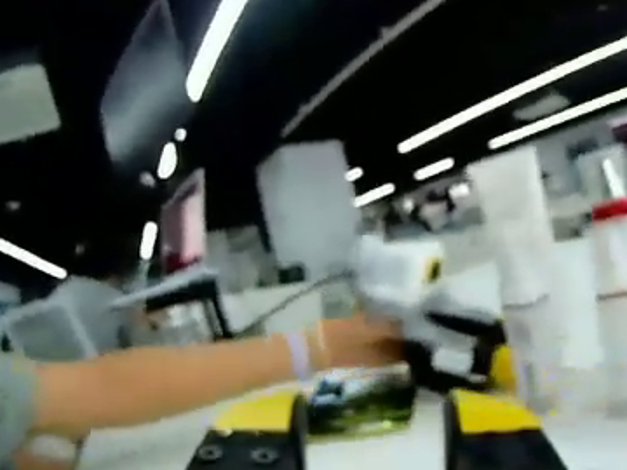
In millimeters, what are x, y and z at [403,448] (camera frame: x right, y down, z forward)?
(59, 155, 230)

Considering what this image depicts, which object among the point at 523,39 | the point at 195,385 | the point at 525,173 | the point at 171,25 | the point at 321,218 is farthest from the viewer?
the point at 321,218

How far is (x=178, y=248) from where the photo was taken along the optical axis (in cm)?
100.2

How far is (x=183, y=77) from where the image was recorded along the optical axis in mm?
752

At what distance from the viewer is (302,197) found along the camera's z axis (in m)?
4.783

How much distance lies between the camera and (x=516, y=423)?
7.7 centimetres

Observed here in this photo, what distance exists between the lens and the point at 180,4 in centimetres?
226.3

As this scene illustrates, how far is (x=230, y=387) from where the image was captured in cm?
36.5

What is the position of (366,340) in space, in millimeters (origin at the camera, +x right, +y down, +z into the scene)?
(51, 105, 356)

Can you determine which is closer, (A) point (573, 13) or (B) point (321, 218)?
(A) point (573, 13)

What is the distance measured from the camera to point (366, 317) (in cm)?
34.9

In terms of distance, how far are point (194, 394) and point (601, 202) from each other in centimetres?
40.5

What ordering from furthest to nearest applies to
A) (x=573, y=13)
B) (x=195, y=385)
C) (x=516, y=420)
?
(x=573, y=13), (x=195, y=385), (x=516, y=420)

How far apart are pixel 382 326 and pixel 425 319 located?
0.043m

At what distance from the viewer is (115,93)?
103.0cm

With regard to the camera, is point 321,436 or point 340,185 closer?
point 321,436

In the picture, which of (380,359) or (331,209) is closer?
(380,359)

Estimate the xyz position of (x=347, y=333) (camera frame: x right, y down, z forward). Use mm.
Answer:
(33, 102, 373)

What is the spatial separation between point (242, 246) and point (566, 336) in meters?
5.110

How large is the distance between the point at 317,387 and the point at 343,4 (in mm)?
3164

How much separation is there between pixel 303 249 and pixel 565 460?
4.554 metres

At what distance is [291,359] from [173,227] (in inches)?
30.95

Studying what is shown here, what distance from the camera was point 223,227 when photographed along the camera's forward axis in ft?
17.486
